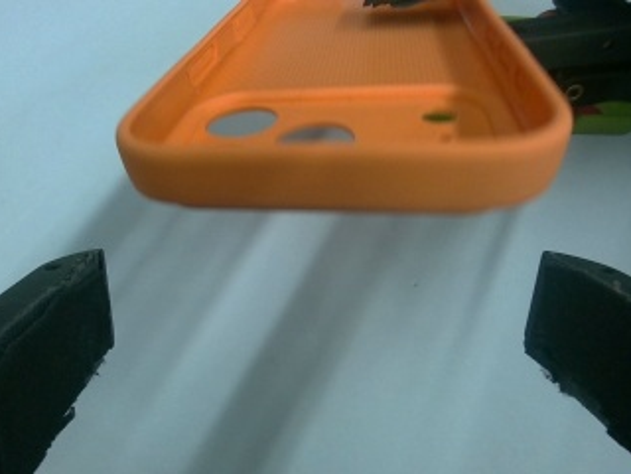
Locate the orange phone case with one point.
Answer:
[355, 127]

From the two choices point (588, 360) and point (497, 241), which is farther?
point (497, 241)

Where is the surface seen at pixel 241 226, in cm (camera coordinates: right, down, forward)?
(-3.4, -0.5, 19.6)

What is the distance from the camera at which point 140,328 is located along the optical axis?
0.172 m

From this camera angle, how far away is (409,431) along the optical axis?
0.176 meters

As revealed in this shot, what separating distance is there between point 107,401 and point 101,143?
0.119 metres

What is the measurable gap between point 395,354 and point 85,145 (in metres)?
0.173

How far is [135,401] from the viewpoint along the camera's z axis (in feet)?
0.531

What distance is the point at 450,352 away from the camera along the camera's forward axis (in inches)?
7.50

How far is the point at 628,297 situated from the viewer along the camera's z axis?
0.073 m

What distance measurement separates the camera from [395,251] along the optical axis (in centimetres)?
20.4

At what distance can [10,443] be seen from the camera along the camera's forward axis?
0.056 meters

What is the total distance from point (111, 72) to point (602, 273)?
0.748ft

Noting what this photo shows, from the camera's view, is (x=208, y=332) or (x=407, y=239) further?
(x=407, y=239)

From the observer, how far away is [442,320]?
0.195 metres

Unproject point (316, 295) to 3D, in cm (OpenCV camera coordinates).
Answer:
(0.0, 2.6, 19.0)

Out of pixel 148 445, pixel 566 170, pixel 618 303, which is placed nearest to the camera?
pixel 618 303

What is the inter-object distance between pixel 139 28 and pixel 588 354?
9.79 inches
